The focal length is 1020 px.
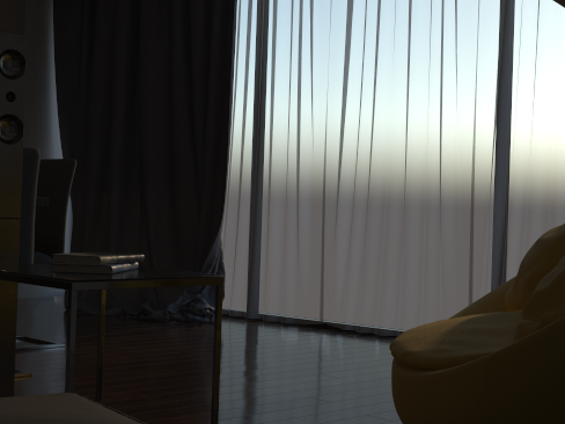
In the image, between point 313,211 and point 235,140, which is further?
point 235,140

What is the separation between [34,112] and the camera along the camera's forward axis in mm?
7918

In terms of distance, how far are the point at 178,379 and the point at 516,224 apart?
6.73 feet

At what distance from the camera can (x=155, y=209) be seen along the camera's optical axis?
714cm

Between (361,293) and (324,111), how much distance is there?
1.16 m

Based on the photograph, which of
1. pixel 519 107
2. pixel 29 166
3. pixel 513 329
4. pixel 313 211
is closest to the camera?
pixel 513 329

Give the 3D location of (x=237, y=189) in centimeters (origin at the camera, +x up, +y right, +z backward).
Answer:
(15, -29, -691)

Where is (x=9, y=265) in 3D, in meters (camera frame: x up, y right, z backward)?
(-0.15, -0.76, -2.97)

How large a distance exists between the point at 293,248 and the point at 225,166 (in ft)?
2.46

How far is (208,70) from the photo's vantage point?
22.6 feet

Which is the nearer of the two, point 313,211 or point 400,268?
point 400,268

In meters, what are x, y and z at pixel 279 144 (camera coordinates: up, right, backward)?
(0.44, -0.01, -6.61)

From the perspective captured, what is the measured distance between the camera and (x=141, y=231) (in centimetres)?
721

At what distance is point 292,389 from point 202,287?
8.58ft

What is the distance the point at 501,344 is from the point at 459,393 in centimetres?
27

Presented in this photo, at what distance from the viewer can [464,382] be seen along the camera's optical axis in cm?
240

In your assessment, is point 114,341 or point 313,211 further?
point 313,211

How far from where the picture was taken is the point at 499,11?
5.51 m

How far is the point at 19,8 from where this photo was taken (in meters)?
7.80

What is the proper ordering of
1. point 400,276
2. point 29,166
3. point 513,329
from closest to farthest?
point 513,329
point 29,166
point 400,276

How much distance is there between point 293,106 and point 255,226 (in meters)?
0.83

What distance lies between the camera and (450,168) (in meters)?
5.69

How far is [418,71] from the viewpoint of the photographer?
5848mm
